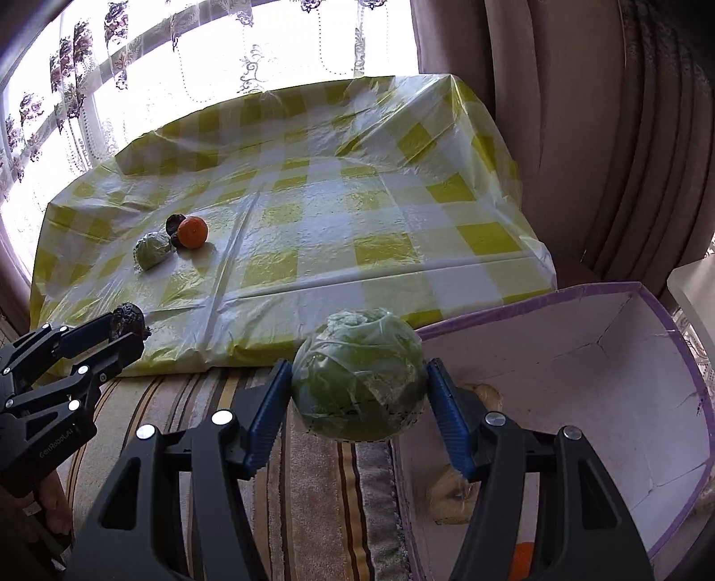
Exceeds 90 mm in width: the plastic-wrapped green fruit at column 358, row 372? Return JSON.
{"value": false}
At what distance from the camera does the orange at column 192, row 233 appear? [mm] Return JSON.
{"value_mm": 293}
